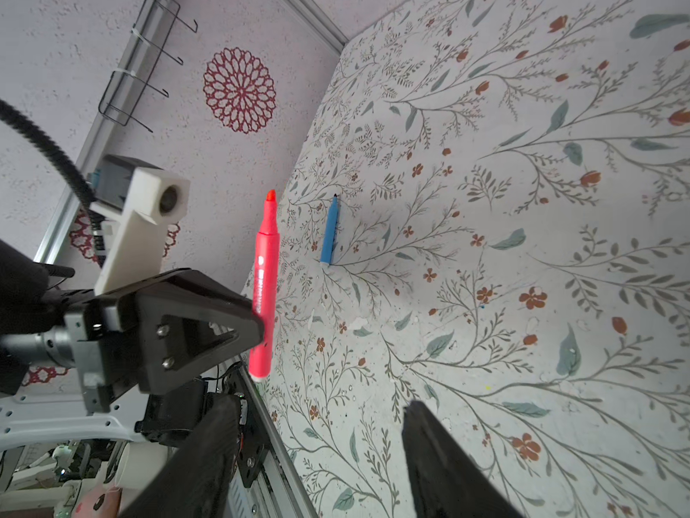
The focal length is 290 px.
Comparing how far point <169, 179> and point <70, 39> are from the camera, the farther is point <70, 39>.
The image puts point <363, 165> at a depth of 46.4 centimeters.
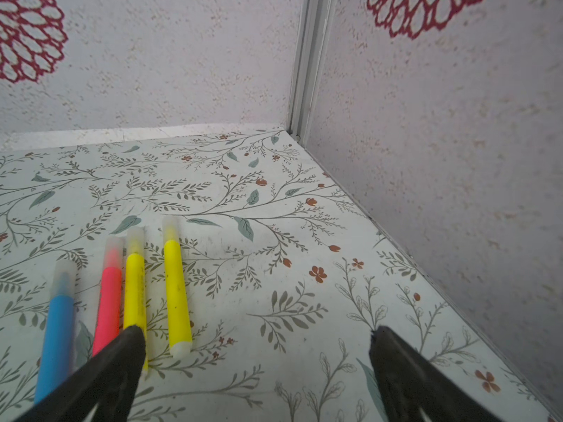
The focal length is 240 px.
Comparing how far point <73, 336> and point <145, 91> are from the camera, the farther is point <145, 91>.
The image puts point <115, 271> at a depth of 19.1 centimeters.
